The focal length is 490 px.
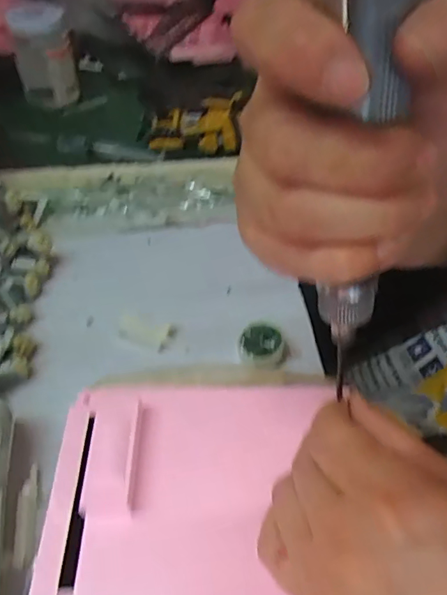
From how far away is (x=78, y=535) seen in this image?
22.1 cm

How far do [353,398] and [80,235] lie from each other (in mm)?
311

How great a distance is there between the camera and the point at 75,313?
0.384 m

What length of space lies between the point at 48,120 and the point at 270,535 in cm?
55.4

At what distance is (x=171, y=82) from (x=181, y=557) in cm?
61.1

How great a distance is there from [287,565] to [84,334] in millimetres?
238

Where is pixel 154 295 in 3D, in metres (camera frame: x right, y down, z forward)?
(-0.056, -0.002, 0.398)

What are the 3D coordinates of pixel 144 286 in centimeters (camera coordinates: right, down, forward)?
(-6.4, -0.8, 40.2)

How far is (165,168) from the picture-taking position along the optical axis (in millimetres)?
487

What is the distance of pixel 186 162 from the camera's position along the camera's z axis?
1.625ft

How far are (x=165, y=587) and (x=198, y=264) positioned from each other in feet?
0.857

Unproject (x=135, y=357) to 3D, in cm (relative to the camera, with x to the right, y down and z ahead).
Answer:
(-6.4, 4.4, 35.6)

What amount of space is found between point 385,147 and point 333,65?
28mm

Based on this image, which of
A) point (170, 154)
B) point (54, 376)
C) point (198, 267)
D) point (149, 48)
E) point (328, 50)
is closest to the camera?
point (328, 50)

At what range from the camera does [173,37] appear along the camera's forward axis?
576mm

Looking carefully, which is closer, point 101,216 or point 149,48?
point 101,216

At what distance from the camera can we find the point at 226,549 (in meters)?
0.222

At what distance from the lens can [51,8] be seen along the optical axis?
1.821 ft

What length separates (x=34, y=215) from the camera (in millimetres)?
451

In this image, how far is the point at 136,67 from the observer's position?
2.209ft

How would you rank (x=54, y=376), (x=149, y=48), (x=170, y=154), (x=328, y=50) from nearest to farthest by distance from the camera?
1. (x=328, y=50)
2. (x=54, y=376)
3. (x=170, y=154)
4. (x=149, y=48)

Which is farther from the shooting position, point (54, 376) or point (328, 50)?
point (54, 376)

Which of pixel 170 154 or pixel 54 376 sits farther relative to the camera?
pixel 170 154
